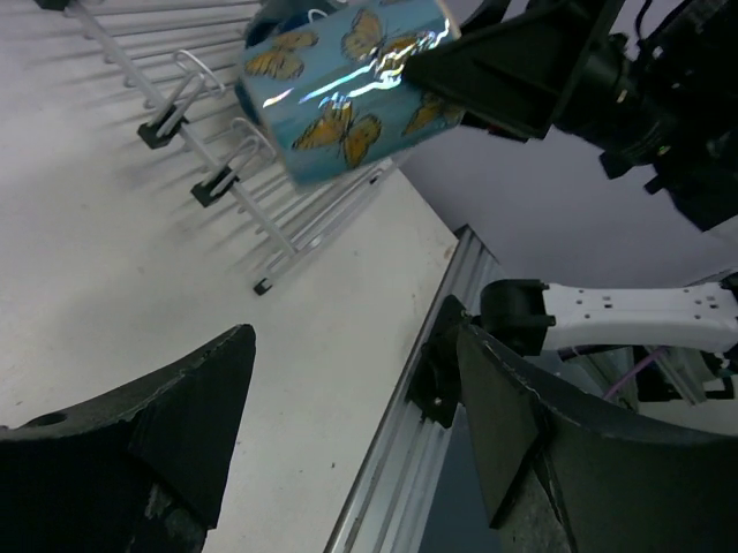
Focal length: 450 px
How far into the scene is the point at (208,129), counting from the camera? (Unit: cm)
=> The depth is 48.4 centimetres.
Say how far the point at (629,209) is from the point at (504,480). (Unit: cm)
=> Estimated: 72.1 centimetres.
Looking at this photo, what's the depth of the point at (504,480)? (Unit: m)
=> I'd estimate 0.098 metres.
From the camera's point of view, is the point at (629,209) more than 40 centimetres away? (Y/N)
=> Y
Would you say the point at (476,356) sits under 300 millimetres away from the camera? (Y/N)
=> Y
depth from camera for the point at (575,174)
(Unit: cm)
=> Roughly 69.7 centimetres from the viewpoint.
